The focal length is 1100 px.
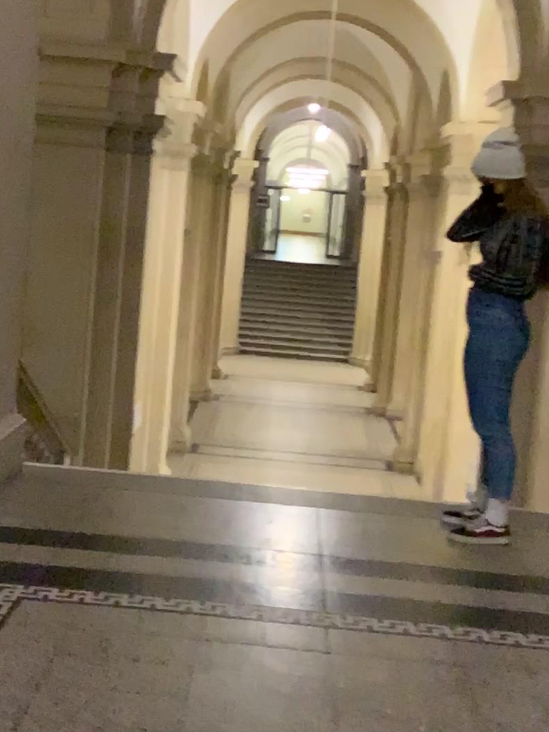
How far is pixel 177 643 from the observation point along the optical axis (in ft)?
11.0

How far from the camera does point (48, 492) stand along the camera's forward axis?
4773 millimetres

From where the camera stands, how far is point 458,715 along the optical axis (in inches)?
120

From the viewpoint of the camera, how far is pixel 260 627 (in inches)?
139

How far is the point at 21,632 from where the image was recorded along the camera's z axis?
10.9 feet

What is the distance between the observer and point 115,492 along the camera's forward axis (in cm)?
489

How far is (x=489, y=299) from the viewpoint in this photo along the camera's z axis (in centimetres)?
461

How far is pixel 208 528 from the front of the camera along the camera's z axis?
4531mm

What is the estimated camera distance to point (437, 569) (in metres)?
4.26
